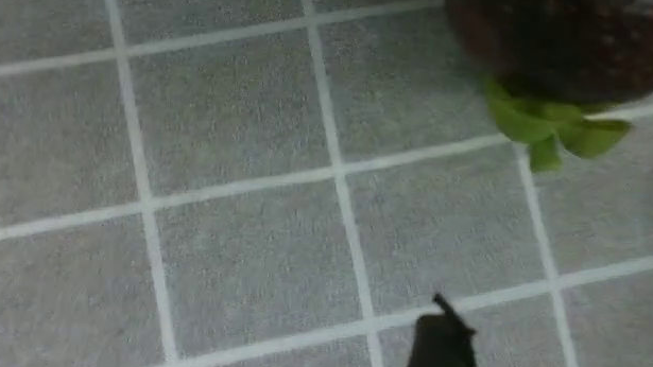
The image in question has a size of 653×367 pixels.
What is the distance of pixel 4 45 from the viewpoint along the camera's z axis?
235 mm

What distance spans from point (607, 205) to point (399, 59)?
0.066 m

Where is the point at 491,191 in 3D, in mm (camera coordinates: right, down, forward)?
(42, 2, 241)

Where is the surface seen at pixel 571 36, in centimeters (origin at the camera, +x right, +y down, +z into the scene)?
(5.1, -3.0, 19.4)

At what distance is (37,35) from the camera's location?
0.236 metres

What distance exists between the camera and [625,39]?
0.194m

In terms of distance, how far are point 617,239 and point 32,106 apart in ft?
0.487

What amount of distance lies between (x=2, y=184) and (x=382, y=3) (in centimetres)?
10.2

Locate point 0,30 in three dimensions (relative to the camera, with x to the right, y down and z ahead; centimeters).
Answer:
(-7.8, -3.7, 23.5)

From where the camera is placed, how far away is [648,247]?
0.798 feet

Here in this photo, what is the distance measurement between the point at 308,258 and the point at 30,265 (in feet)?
0.211

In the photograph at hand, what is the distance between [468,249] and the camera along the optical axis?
0.238m

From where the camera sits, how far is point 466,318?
236 millimetres

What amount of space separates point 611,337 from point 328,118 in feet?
0.294

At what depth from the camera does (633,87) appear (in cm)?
20.3

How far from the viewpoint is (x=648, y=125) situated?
0.248 meters

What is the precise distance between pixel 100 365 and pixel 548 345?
107 millimetres

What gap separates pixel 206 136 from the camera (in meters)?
0.236
